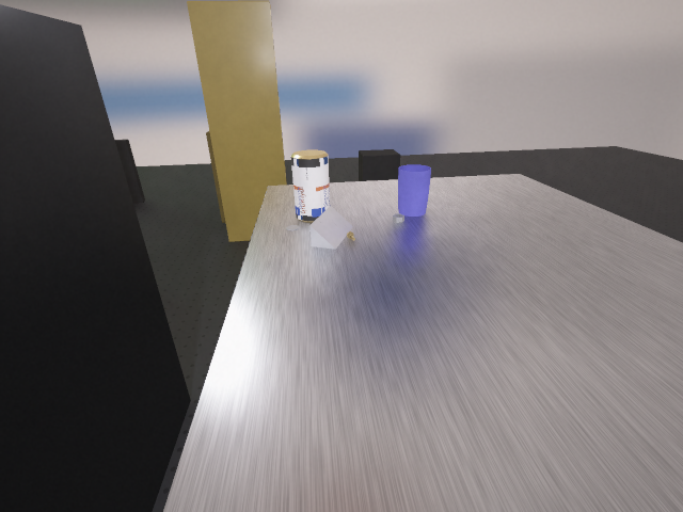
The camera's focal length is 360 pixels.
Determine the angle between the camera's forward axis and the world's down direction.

64°.

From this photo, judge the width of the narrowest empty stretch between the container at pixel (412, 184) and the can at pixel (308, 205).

0.131 meters.

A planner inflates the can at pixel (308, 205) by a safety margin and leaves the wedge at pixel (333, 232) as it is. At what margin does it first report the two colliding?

0.020 meters.

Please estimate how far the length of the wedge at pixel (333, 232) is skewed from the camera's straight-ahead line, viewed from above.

18°.

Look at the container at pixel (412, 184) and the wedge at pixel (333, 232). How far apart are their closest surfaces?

0.111 meters.

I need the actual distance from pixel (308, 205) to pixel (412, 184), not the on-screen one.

0.192 meters.

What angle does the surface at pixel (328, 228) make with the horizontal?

41°.

